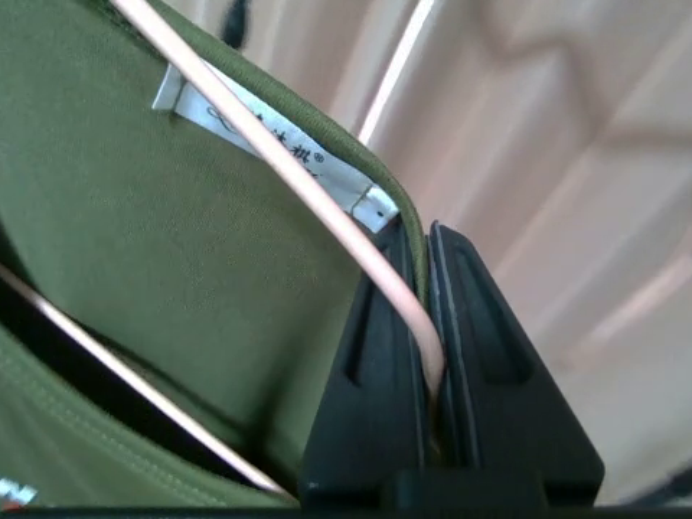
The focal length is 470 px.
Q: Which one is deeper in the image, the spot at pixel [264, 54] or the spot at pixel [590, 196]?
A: the spot at pixel [264, 54]
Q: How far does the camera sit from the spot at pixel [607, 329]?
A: 59.0 cm
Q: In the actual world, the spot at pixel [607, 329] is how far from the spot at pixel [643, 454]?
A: 22.1 cm
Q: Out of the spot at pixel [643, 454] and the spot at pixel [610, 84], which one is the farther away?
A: the spot at pixel [643, 454]
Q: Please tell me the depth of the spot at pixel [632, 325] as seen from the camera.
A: 56.6 cm
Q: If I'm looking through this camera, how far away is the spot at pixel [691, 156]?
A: 44.8 cm
